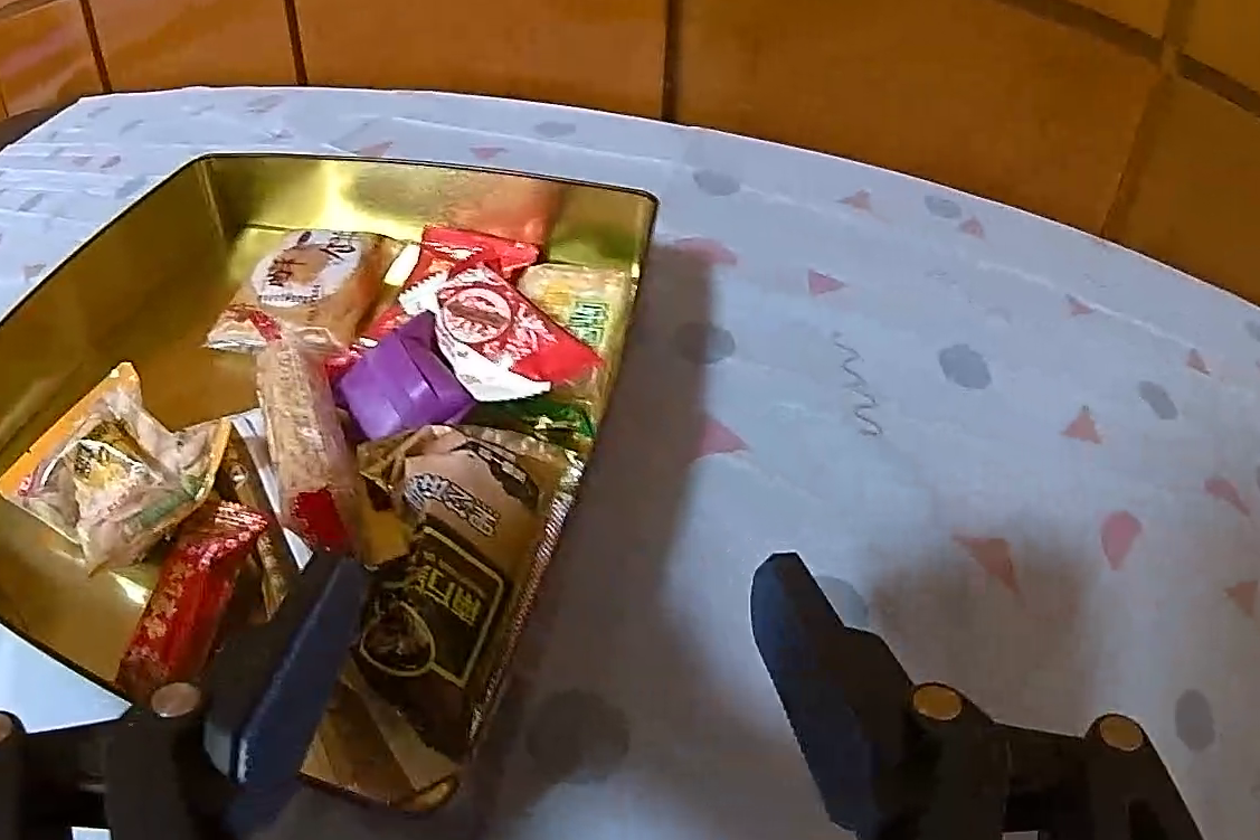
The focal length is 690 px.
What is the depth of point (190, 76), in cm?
68.2
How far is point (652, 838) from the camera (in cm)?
16.4
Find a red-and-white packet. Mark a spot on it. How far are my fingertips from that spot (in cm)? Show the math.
Where the fingertips would meet: at (562, 567), depth ≈ 12.9 cm
Red-and-white packet: at (504, 350), depth ≈ 25.7 cm
Ahead = object depth − fingertip depth = 25.7 − 12.9 = 12.8 cm
Right of the fingertips ≈ -2.0 cm
Down from the fingertips ≈ -4.6 cm
Distance = √(ahead² + right² + down²) = √(12.8² + (-2.0)² + (-4.6)²) = 13.7 cm
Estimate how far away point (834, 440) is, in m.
0.277
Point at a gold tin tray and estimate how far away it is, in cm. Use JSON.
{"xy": [139, 295], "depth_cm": 34.0}
